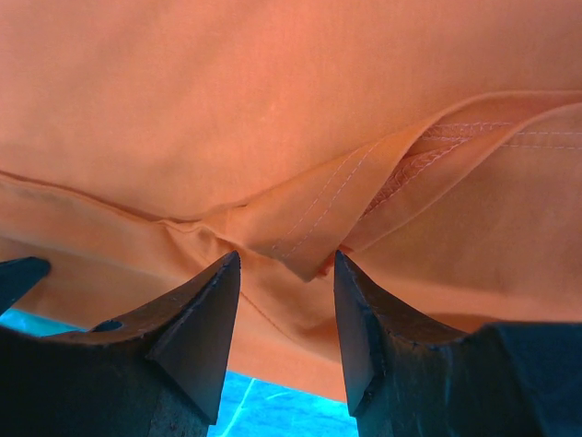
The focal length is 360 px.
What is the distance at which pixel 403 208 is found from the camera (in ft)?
0.487

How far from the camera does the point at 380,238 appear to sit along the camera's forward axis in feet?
0.517

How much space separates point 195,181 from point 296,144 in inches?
2.03

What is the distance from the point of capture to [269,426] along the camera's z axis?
23.5 cm

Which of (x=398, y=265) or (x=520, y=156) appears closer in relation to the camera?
(x=520, y=156)

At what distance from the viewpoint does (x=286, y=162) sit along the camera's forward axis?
0.155m

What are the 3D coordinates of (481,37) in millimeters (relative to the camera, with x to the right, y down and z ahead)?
(65, -62, 121)

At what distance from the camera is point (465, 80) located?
127 mm

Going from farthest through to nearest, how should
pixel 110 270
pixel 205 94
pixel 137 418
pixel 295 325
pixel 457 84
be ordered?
pixel 110 270 → pixel 295 325 → pixel 205 94 → pixel 457 84 → pixel 137 418

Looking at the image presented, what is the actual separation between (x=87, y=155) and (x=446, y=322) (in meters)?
0.190

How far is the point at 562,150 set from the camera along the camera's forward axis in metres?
0.130

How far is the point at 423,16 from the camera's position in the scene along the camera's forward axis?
12.2 cm

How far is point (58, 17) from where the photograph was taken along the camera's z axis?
15.1 cm

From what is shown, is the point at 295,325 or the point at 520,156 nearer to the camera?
the point at 520,156

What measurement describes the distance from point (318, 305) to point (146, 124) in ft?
0.379

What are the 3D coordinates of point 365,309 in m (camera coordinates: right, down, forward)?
(0.018, 0.022, 0.088)

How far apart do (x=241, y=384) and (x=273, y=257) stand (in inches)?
4.33

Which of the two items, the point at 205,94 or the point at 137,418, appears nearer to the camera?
the point at 137,418

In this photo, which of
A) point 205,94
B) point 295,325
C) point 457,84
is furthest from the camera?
point 295,325

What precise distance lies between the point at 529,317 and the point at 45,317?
27.9cm

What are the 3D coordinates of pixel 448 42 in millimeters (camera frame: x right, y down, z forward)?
(55, -61, 124)

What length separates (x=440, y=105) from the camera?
132 millimetres
